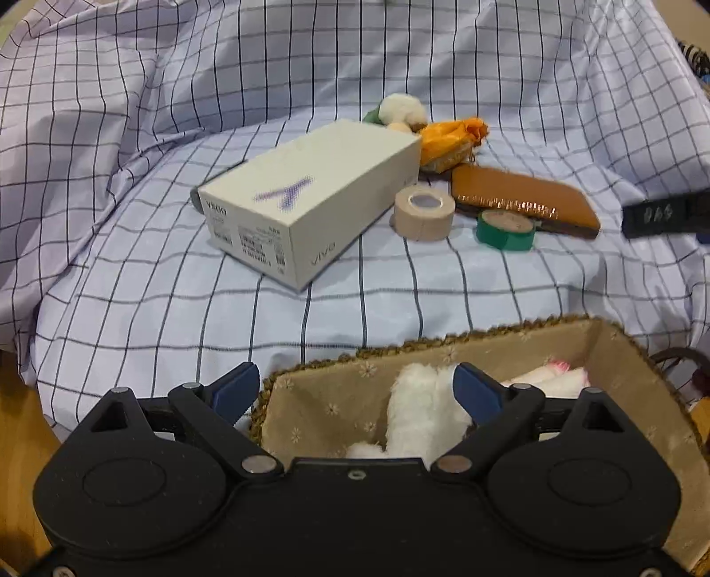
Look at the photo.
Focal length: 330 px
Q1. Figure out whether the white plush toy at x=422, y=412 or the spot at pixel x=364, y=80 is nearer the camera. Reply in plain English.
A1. In the depth comparison of the spot at pixel x=364, y=80 and the white plush toy at x=422, y=412, the closer one is the white plush toy at x=422, y=412.

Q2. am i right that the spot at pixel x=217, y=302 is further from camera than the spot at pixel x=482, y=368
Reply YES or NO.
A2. YES

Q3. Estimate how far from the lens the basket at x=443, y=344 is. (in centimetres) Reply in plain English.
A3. The range from the camera to the basket at x=443, y=344 is 18.2cm.

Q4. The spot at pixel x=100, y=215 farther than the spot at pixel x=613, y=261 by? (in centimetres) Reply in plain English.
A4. The difference in camera distance, the spot at pixel x=100, y=215 minus the spot at pixel x=613, y=261, is 3.9cm.

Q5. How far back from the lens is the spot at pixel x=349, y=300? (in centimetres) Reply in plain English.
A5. Relative to the camera, the spot at pixel x=349, y=300 sits at a depth of 20.7cm.

